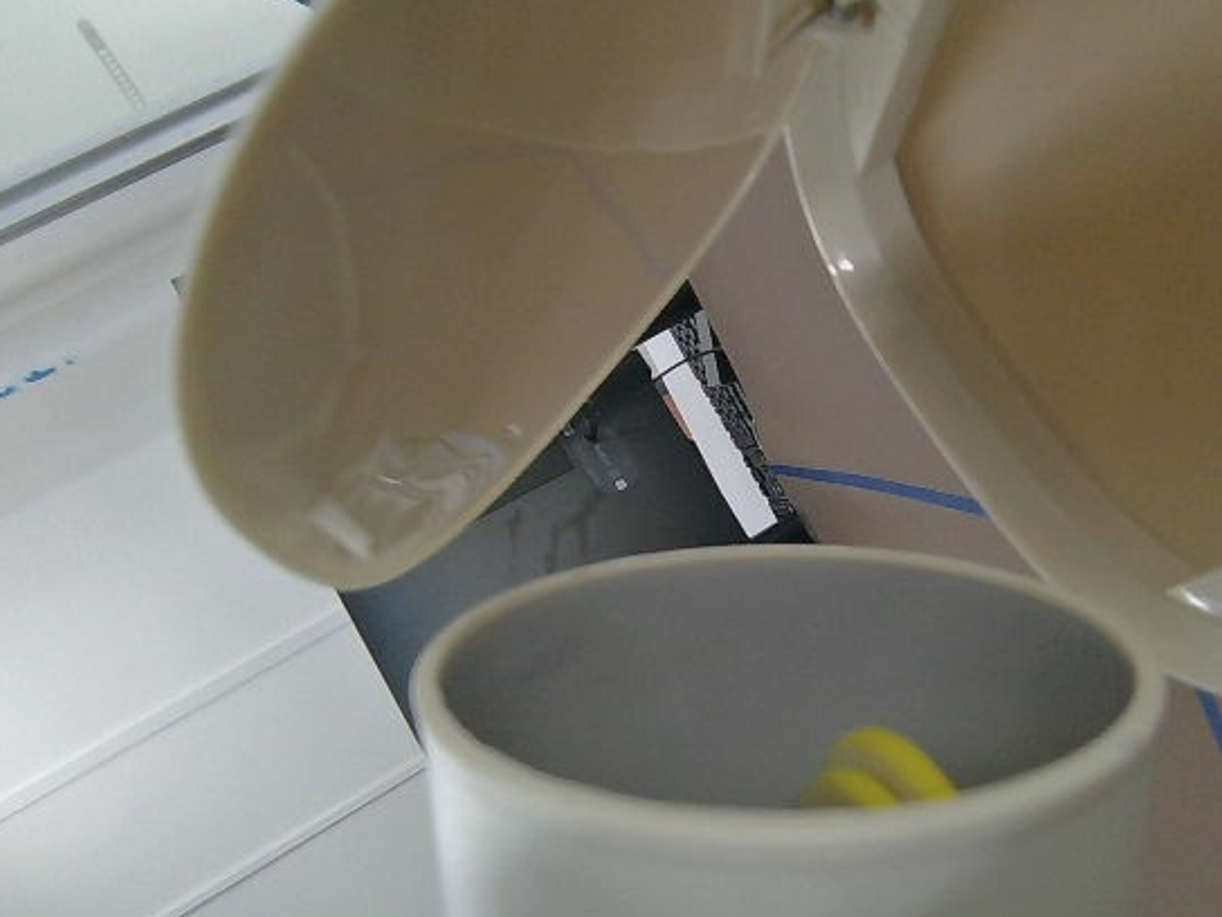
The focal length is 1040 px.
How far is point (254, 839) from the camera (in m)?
2.576
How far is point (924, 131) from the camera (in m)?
0.184
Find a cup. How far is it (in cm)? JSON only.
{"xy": [630, 718], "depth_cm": 15.1}
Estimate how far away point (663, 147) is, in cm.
14.5
